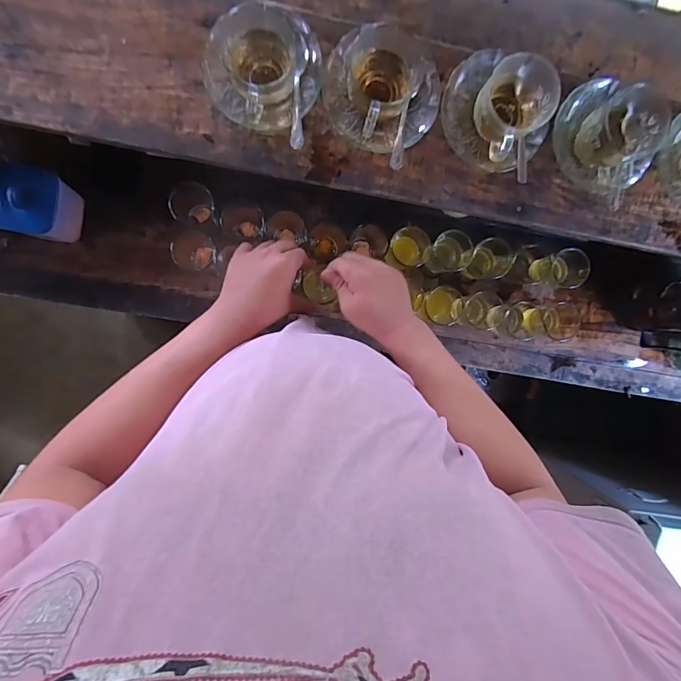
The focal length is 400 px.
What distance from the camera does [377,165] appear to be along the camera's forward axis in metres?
0.515

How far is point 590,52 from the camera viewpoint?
0.664 metres

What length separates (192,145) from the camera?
49.5 centimetres

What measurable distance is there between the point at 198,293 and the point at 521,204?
49.0cm

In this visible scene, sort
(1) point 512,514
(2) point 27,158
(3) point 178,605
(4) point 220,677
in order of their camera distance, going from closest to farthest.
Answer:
(4) point 220,677, (3) point 178,605, (1) point 512,514, (2) point 27,158

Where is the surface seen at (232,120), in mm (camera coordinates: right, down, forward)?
(-133, -269, 493)

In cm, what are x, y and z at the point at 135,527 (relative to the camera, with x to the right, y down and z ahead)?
(-11.1, 10.2, 21.7)

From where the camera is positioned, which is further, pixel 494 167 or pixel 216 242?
pixel 216 242

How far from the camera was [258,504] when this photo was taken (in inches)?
9.52

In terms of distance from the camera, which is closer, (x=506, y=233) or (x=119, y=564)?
(x=119, y=564)

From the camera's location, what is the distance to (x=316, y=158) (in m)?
0.508

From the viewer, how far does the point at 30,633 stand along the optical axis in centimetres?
17.5

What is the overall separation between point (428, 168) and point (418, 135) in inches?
1.63

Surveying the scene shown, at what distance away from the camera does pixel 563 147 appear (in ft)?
1.700

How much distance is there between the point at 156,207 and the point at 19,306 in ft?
3.359

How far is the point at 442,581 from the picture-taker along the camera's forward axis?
0.214m

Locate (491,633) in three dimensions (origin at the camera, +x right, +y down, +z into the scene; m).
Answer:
(0.074, 0.145, 0.198)

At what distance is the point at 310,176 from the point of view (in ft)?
1.691

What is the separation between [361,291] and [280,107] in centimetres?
24.5

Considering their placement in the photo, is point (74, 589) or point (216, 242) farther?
point (216, 242)

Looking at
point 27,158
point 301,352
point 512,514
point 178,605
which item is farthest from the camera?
point 27,158

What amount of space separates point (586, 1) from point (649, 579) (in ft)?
2.683

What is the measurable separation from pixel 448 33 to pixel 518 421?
112.4 centimetres
